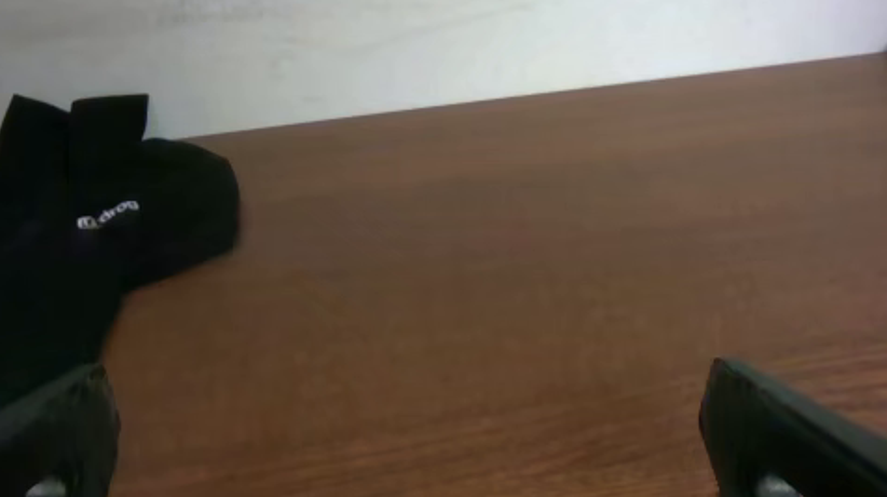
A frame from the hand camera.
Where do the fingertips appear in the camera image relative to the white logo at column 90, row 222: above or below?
In the camera image, the fingertips are below the white logo at column 90, row 222.
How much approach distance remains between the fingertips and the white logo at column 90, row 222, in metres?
Approx. 0.322 metres.
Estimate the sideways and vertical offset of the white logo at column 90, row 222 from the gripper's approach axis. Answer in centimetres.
Shift 24.3 centimetres left and 15.7 centimetres down.
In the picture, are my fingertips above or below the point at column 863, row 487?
The fingertips appear above the point at column 863, row 487 in the picture.
